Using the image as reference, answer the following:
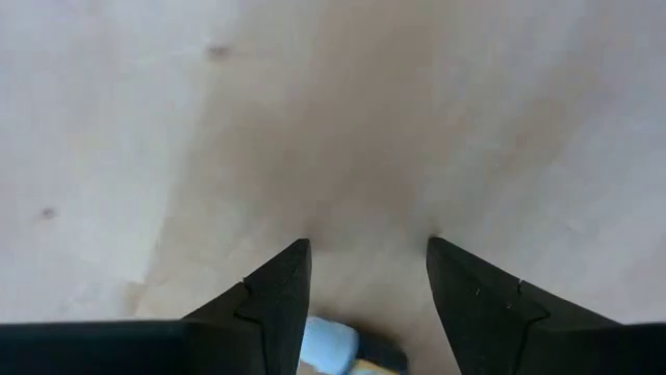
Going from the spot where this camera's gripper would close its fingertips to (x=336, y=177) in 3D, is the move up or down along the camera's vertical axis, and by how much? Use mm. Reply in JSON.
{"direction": "up", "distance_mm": 23}

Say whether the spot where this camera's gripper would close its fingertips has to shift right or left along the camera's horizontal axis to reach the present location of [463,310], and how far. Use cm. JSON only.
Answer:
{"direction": "right", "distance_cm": 2.1}

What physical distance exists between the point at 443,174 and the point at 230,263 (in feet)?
0.232

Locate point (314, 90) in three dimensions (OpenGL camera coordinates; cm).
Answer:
(-0.5, 2.4, -8.1)

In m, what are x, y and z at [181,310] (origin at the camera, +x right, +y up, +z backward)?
(-0.055, -0.043, -0.120)

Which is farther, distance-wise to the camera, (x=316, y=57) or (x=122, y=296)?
(x=122, y=296)

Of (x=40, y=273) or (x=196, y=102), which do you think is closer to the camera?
(x=196, y=102)

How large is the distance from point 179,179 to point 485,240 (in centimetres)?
9.0

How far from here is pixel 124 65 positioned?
0.080 m

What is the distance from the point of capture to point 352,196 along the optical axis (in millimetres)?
94

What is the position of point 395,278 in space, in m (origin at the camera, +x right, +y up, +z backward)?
(0.019, -0.028, -0.107)

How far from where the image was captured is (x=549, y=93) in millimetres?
78

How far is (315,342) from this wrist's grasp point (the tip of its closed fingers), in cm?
3.5

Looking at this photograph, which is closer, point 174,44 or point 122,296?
point 174,44

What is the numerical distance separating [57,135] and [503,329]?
11.9 centimetres

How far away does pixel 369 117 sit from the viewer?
0.273 ft

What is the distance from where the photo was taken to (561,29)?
72 millimetres

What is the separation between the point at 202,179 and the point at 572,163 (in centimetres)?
9.9

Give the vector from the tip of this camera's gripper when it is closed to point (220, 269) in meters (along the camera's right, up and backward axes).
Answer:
(-0.048, -0.006, 0.000)

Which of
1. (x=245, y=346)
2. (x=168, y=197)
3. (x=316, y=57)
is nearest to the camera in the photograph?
(x=245, y=346)

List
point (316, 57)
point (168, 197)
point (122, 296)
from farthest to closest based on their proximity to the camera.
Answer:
1. point (122, 296)
2. point (168, 197)
3. point (316, 57)

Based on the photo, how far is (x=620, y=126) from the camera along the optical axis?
8.1cm

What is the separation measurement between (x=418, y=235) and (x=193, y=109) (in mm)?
71

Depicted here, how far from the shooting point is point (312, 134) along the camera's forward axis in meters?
0.086

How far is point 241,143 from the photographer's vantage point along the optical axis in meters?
0.088

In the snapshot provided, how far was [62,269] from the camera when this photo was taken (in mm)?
114

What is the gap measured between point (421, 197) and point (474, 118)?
0.025 meters
